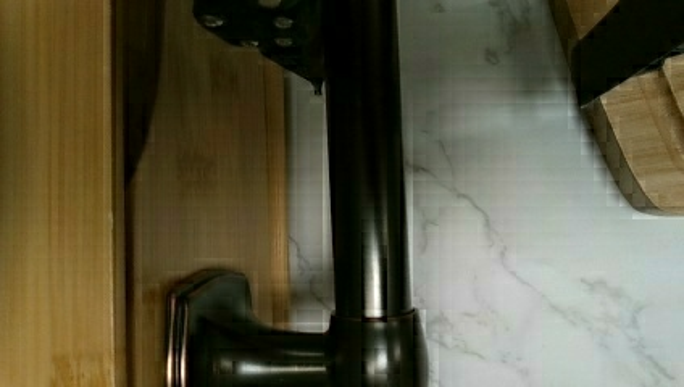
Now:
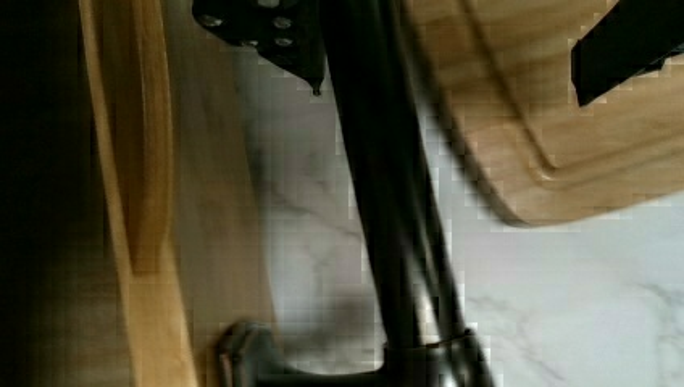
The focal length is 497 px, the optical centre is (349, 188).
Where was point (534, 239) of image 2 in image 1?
[664, 228]
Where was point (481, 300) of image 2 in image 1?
[595, 284]
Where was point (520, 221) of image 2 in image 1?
[653, 206]
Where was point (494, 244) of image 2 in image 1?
[617, 227]
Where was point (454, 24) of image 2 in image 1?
out of view
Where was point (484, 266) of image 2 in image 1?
[603, 249]
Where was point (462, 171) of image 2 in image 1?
[591, 146]
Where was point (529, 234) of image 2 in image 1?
[659, 222]
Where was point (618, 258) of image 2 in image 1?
out of view
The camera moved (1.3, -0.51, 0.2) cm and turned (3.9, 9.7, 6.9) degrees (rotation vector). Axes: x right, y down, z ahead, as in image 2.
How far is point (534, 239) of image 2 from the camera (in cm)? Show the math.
Same point in image 1: (664, 228)
Lens distortion: small
Corrected for the turn = (664, 228) rotated by (-3.9, -9.7, -6.9) degrees = (562, 227)
Parallax in x = 562 − 534 = 28 px
Pixels from centre = 562 − 349 = 213 px
Depth = (focal length × move right − pixels from centre × move ahead) / parallax = (497 × 1.3 − 213 × 0.2) / 28 = (646.1 − 42.6) / 28 = 603.5 / 28 = 21.6 cm
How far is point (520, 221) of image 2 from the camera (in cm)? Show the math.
Same point in image 1: (653, 206)
Lens distortion: small
Corrected for the turn = (653, 206) rotated by (-3.9, -9.7, -6.9) degrees = (550, 208)
Parallax in x = 550 − 520 = 30 px
Pixels from centre = 550 − 349 = 201 px
Depth = (focal length × move right − pixels from centre × move ahead) / parallax = (497 × 1.3 − 201 × 0.2) / 30 = (646.1 − 40.2) / 30 = 605.9 / 30 = 20.2 cm
